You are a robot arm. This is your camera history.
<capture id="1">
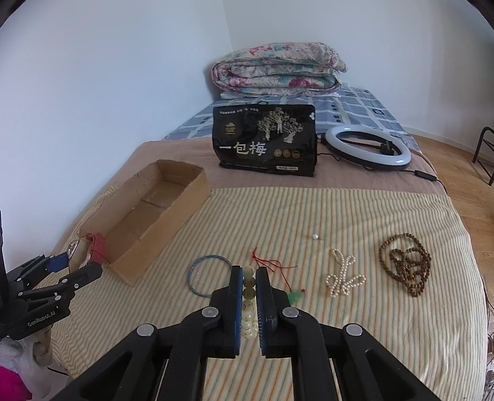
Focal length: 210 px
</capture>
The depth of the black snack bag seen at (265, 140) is 44.1 centimeters.
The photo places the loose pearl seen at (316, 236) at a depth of 30.8 centimeters.
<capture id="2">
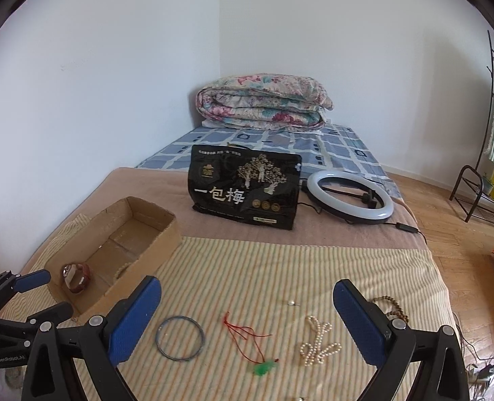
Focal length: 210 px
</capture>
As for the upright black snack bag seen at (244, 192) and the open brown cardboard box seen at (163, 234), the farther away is the upright black snack bag.
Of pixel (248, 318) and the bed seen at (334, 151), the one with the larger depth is the bed seen at (334, 151).
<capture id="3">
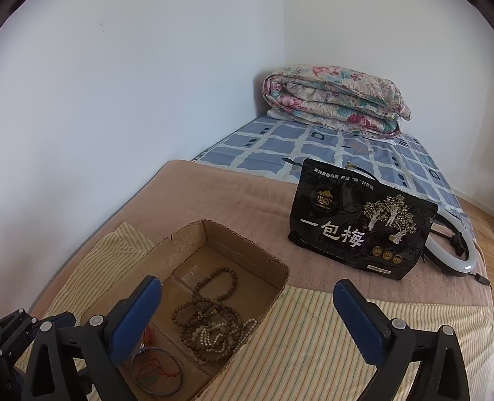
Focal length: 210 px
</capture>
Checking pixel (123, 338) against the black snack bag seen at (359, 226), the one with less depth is pixel (123, 338).
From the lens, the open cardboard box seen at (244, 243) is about 29.0 centimeters away.
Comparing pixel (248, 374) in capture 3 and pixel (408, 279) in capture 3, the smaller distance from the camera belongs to pixel (248, 374) in capture 3.
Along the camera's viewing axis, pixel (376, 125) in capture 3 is 82.5 centimeters out.
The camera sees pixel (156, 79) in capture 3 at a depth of 44.2 centimeters.
